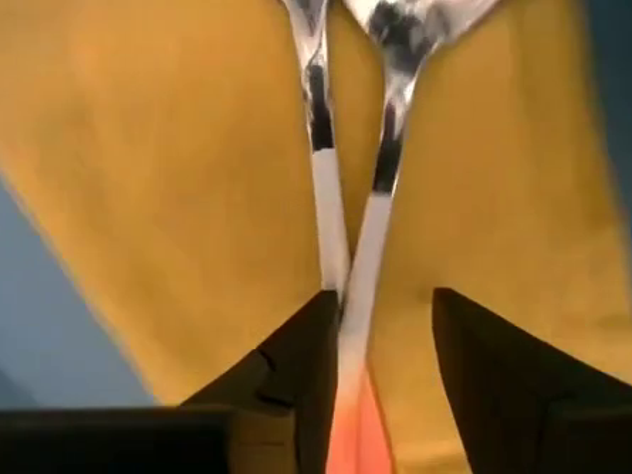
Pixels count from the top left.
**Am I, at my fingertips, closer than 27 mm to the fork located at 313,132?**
no

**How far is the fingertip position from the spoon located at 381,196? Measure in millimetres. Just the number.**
28

